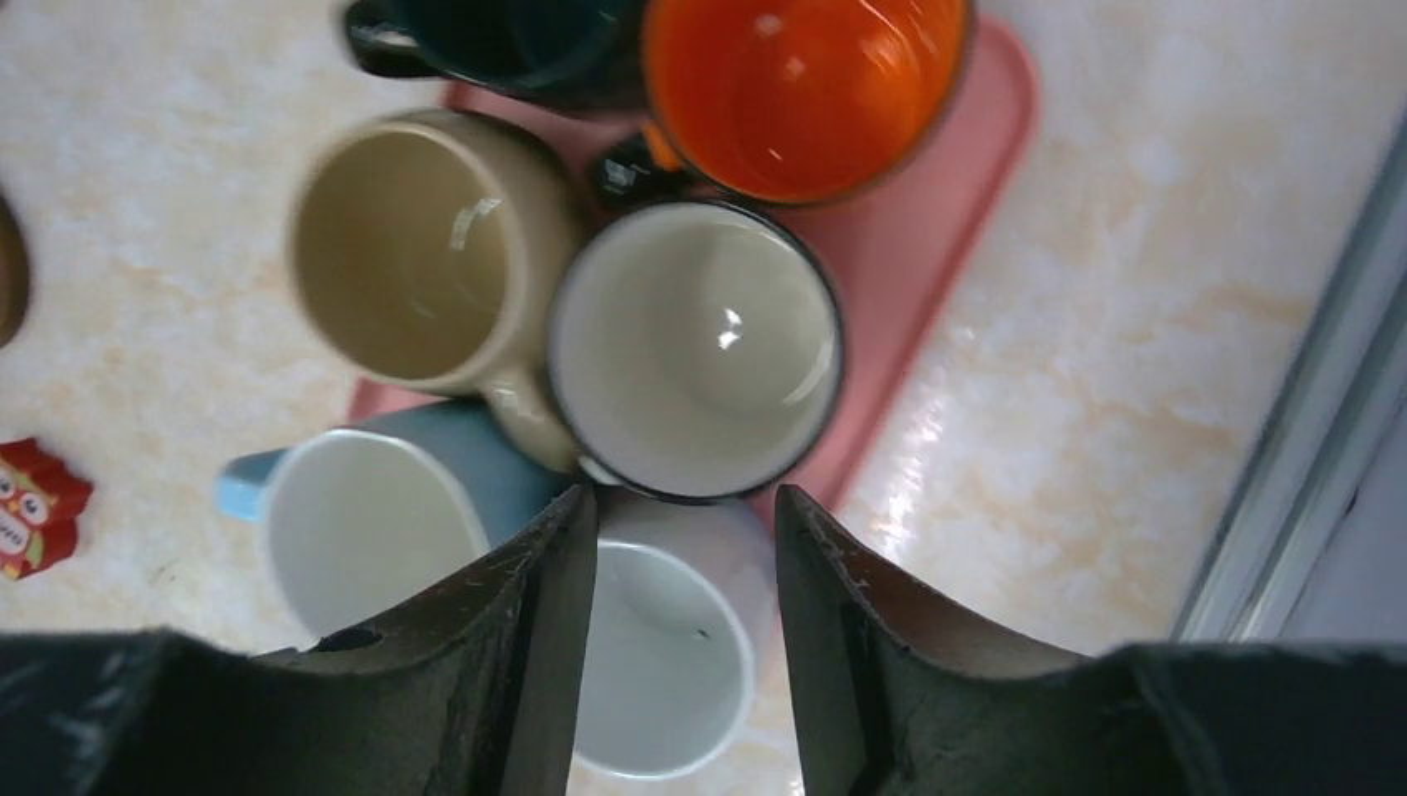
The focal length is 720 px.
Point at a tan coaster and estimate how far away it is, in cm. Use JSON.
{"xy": [22, 291], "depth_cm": 37.3}
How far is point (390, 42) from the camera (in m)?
0.23
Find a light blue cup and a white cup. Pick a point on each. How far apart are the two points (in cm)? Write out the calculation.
Light blue cup: at (407, 490), depth ≈ 22.5 cm
White cup: at (696, 360), depth ≈ 23.4 cm
Difference across the image ≈ 9.9 cm
Depth difference = 23.4 − 22.5 = 0.9 cm
Straight-line distance = √(difference across the image² + depth difference²) = √(9.9² + 0.9²) = 9.9 cm
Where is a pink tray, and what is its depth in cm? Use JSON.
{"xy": [891, 239], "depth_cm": 27.9}
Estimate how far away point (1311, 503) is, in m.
0.27
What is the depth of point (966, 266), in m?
0.28
